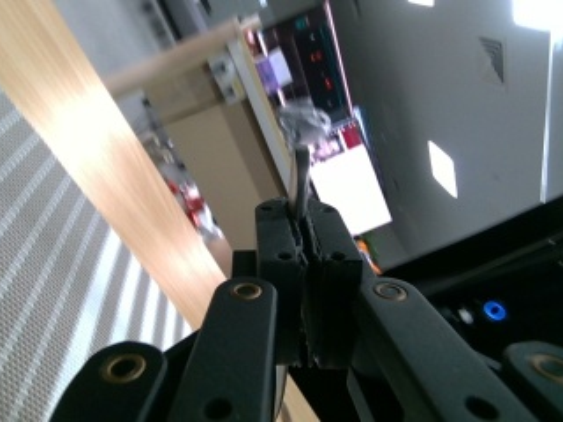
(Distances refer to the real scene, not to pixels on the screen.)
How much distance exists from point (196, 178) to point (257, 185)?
10.60 inches

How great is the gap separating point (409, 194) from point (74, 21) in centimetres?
440.1

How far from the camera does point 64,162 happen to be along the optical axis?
7.81 inches

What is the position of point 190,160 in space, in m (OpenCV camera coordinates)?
(-0.383, -0.211, 1.592)

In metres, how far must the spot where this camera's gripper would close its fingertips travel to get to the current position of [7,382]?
0.107

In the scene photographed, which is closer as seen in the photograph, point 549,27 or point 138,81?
point 138,81

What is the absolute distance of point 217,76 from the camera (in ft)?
4.597

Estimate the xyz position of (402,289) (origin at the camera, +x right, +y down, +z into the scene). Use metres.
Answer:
(0.023, 0.015, 0.074)

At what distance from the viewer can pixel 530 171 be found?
120.43 inches

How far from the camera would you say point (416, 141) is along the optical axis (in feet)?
14.829

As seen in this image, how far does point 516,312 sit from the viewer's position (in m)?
1.443

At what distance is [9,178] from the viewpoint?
6.13 inches

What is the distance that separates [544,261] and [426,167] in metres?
3.295

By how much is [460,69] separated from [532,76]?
0.711 m

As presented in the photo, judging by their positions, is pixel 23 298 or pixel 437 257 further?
pixel 437 257

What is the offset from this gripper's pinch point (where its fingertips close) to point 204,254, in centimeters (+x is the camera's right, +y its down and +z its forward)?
(-7.8, 3.5, 25.6)

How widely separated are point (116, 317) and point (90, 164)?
94 mm

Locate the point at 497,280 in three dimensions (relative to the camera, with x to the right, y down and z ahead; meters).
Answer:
(0.810, 0.263, 1.480)

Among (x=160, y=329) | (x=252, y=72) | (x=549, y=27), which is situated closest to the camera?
(x=160, y=329)

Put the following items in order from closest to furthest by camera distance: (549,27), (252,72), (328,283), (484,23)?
(328,283) → (252,72) → (549,27) → (484,23)

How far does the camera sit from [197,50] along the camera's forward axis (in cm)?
144.0

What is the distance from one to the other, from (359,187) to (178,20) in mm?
2676

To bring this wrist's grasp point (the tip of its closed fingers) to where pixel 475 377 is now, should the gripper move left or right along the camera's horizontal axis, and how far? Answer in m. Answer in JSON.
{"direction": "right", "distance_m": 0.024}

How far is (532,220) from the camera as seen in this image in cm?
147.1

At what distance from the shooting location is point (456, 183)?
13.643 feet

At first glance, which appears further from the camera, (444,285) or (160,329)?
(444,285)

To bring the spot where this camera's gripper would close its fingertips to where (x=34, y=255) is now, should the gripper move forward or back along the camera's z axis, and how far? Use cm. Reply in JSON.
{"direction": "forward", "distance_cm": 4.0}
